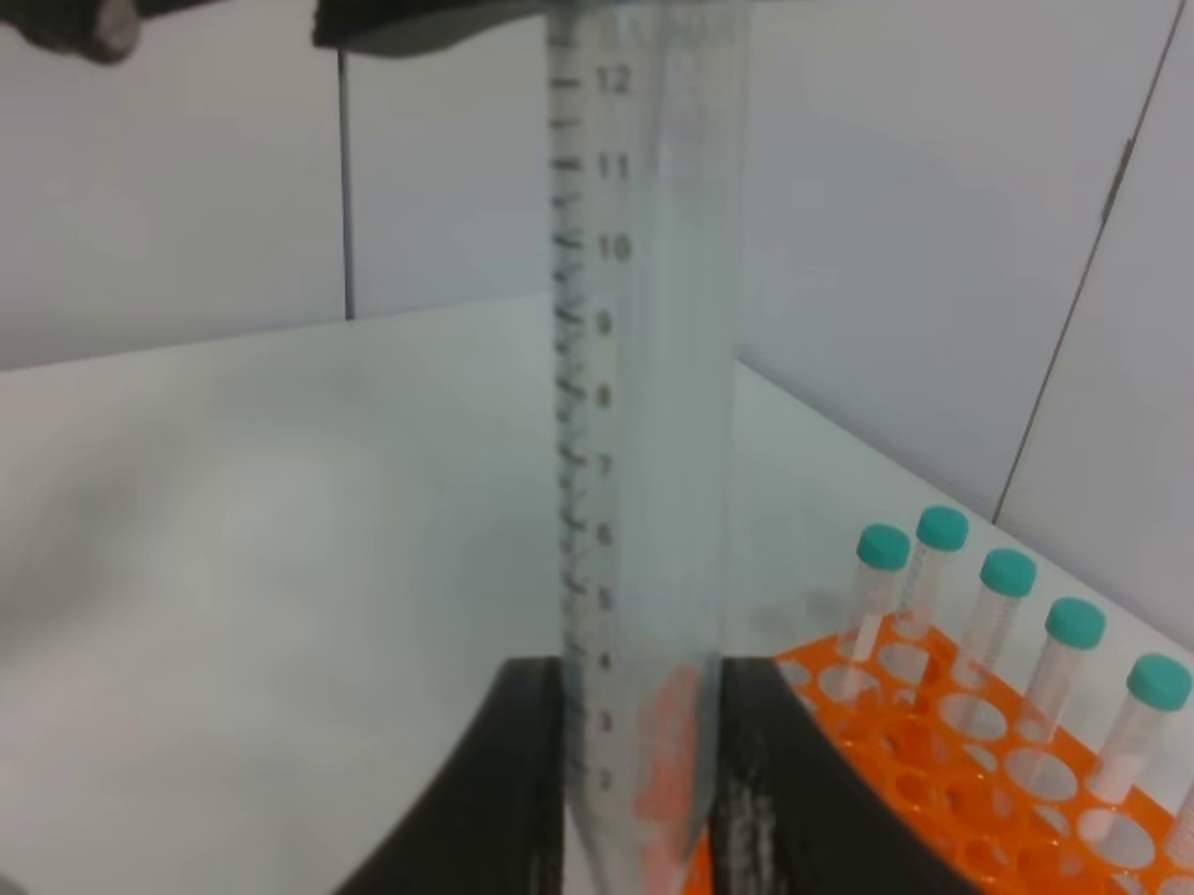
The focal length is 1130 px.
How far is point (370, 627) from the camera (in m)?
0.581
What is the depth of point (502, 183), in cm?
91.2
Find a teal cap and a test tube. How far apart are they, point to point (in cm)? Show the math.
Teal cap: pixel (885, 545), depth: about 49.3 cm
Test tube: pixel (1010, 573), depth: about 48.3 cm
Gap across the image: about 5.1 cm
Depth gap = 49.3 - 48.3 = 1.0 cm
Total distance = sqrt(gap across the image^2 + depth gap^2) = sqrt(5.1^2 + 1.0^2) = 5.2 cm
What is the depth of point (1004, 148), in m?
0.698
